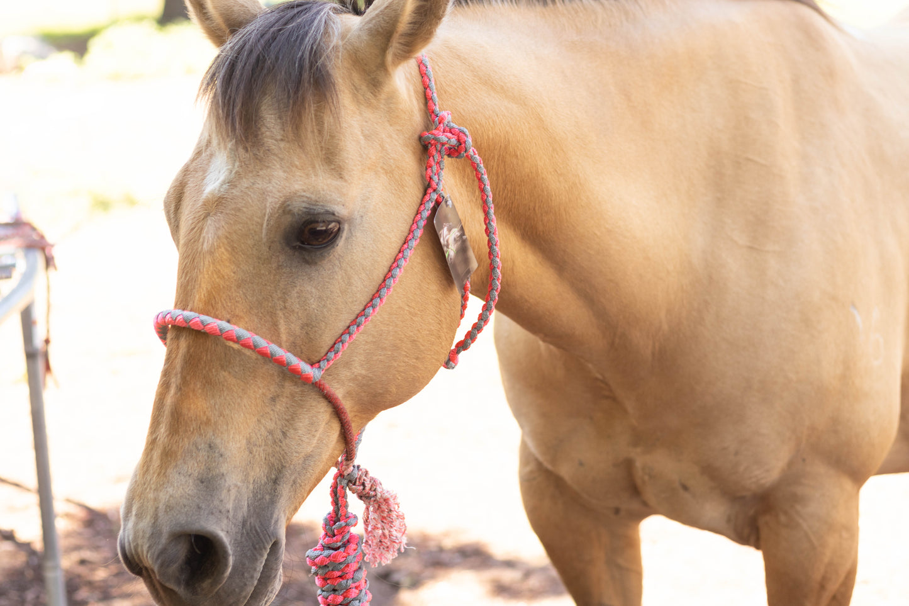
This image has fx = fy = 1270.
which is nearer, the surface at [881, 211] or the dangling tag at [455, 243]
That would be the dangling tag at [455, 243].
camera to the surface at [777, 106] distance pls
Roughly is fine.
Looks like 1.4 m.
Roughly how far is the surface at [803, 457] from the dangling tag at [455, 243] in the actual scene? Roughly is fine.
They're about 0.5 m apart.
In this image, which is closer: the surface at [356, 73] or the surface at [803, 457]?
The nearer one is the surface at [356, 73].
